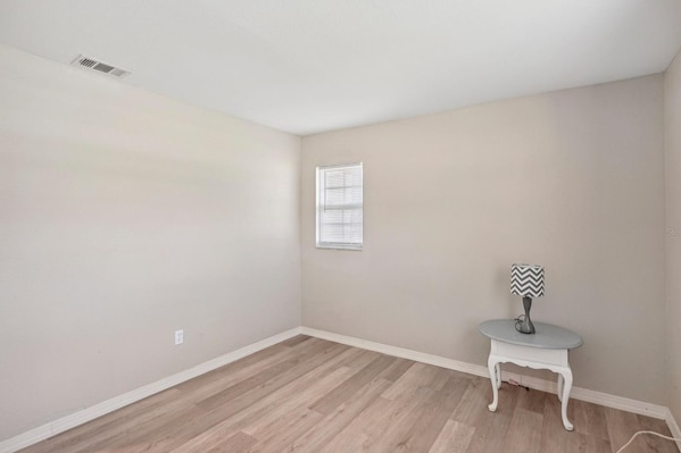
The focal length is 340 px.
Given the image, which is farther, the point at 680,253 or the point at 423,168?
the point at 423,168

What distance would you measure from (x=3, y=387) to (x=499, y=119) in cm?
396

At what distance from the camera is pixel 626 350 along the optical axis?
7.90 feet

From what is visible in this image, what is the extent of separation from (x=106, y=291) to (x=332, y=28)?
233 centimetres

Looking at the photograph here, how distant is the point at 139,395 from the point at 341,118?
2989 mm

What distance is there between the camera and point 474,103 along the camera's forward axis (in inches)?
119

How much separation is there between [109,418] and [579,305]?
3512 millimetres

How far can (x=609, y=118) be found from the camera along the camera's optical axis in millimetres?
2485

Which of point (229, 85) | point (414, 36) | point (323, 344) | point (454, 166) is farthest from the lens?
point (323, 344)

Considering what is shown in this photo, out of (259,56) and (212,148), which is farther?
(212,148)

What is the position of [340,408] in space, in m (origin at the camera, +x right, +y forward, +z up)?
(0.00, 2.48, -1.34)

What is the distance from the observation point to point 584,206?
101 inches

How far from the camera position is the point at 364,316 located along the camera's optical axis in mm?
3711

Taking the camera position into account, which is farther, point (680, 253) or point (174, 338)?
point (174, 338)

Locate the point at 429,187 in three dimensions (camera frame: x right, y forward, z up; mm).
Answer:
(862, 3292, 373)

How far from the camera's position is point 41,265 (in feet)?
7.11

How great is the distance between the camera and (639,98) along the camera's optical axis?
2.40 metres

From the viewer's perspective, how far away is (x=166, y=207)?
9.31 ft

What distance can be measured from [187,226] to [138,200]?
45 cm

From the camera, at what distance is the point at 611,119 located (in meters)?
2.48

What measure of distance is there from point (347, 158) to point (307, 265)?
4.50 ft

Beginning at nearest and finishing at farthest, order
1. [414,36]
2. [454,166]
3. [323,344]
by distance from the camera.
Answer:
[414,36] < [454,166] < [323,344]

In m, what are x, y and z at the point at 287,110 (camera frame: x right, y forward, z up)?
(-0.50, 3.21, 1.09)
